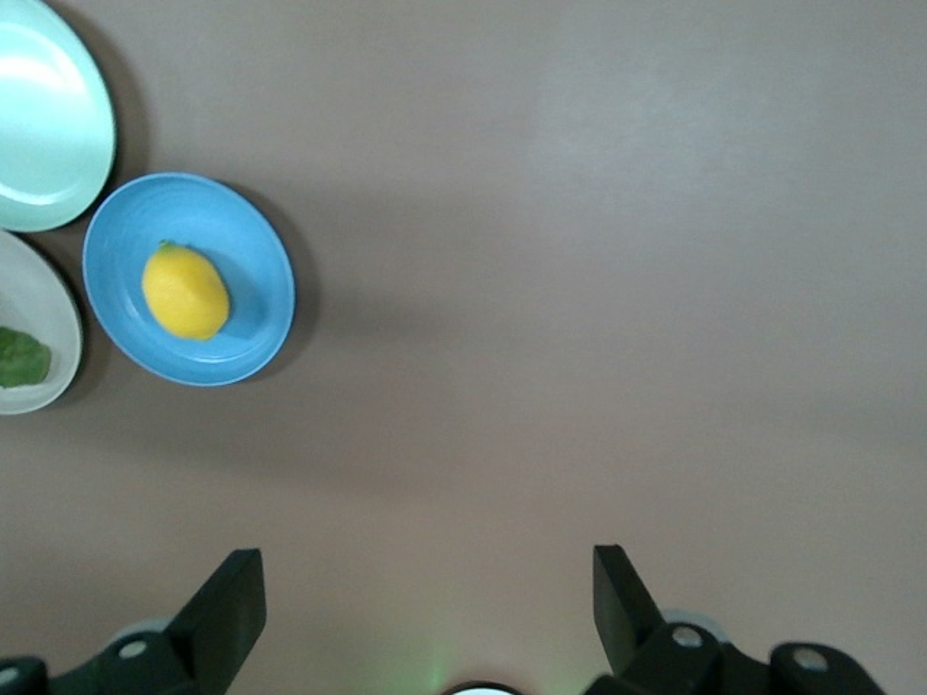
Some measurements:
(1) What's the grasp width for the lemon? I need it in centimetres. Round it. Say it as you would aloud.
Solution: Eight centimetres.
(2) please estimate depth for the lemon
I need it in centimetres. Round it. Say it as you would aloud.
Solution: Forty-eight centimetres.
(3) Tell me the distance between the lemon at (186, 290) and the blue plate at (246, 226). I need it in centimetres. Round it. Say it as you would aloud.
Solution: Eight centimetres.
